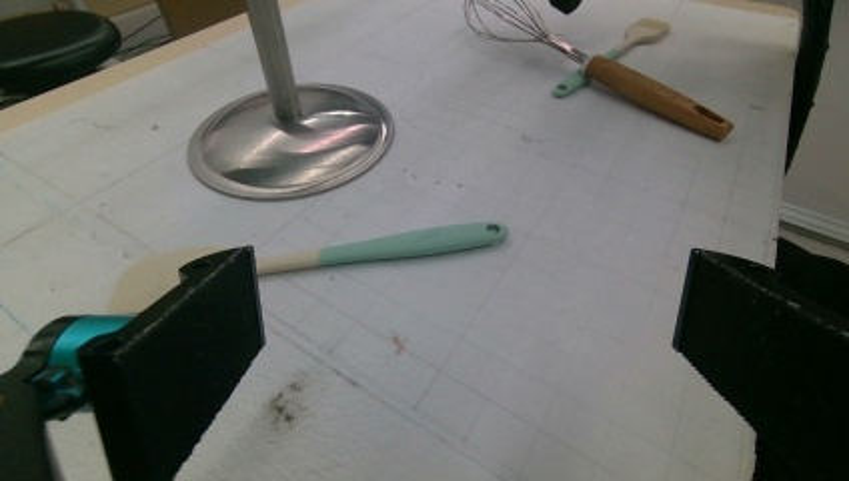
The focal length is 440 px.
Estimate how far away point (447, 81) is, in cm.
38.1
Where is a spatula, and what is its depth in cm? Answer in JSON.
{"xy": [149, 279], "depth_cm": 23.1}
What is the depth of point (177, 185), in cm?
28.5
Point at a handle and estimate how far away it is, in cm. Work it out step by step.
Pixel: (641, 89)
Edge pixels: (587, 63), (727, 133)
Apparent size = sqrt((727 - 587)**2 + (133 - 63)**2) = 157 px
Physical size ~ 12.0 cm
Depth = focal length * physical size / apparent size = 440 * 12.0 / 157 = 33.6 cm
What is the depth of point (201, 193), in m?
0.28
